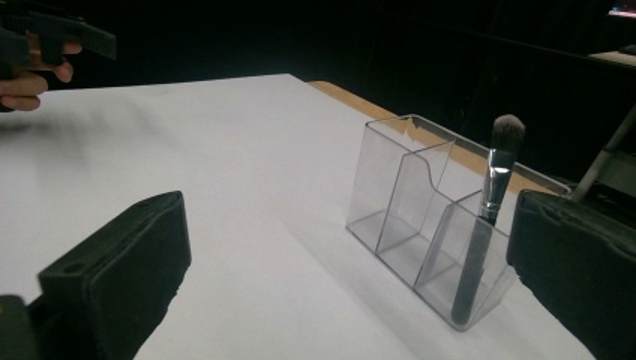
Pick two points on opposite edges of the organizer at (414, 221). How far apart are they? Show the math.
Actual span ≈ 11.5 cm
Opposite edges: (396, 274), (475, 144)
Span in pixels = √((475 − 396)² + (274 − 144)²) = 152 px
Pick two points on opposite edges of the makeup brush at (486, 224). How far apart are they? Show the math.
Actual span ≈ 13.9 cm
Opposite edges: (465, 322), (511, 116)
Span in pixels = √((511 − 465)² + (322 − 116)²) = 211 px
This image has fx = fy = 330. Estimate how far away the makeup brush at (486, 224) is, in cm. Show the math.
Distance from the camera = focal length × actual span ÷ span in pixels = 330 × 13.9 ÷ 211 = 21.7 cm
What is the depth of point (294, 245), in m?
0.271
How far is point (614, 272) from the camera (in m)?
0.062
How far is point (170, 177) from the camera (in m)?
0.331
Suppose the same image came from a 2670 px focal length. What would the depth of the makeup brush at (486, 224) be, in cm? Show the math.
Distance from the camera = focal length × actual span ÷ span in pixels = 2670 × 13.9 ÷ 211 = 175.9 cm
